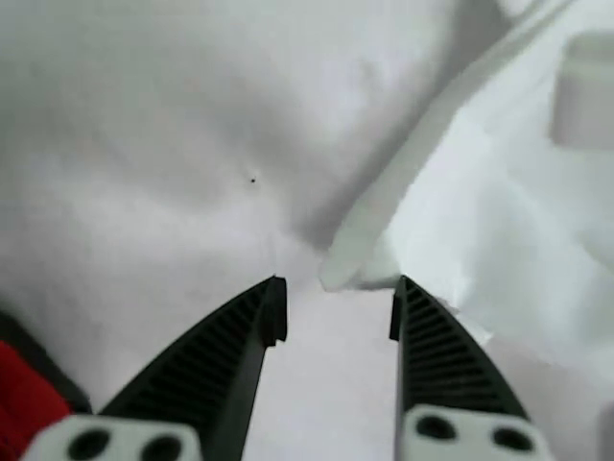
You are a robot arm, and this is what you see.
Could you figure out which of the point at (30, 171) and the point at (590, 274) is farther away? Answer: The point at (590, 274).
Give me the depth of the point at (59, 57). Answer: ~11.8 centimetres.
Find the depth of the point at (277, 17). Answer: ~11.3 centimetres.
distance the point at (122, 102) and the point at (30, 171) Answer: ~4.0 centimetres.
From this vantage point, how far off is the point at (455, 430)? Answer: ~7.3 centimetres.
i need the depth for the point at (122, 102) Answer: ~12.5 centimetres.
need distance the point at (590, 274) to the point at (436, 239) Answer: ~6.3 centimetres.
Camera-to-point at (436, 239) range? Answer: ~14.3 centimetres.
